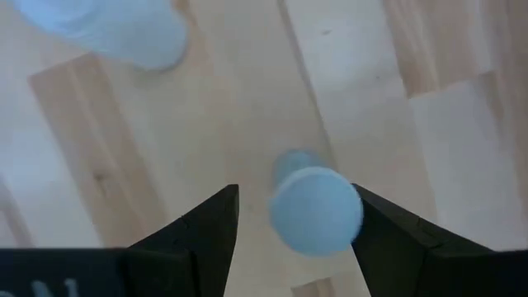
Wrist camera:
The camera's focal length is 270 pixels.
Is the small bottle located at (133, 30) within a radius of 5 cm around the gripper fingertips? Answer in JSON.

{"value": false}

